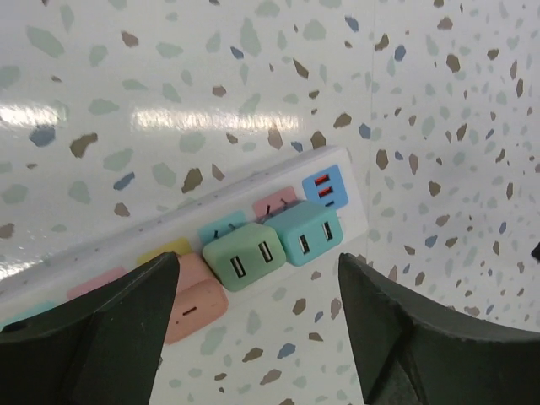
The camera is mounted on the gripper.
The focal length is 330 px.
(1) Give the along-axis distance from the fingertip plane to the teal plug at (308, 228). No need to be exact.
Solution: That'd be 0.04 meters.
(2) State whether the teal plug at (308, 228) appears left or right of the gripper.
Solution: Easy: right.
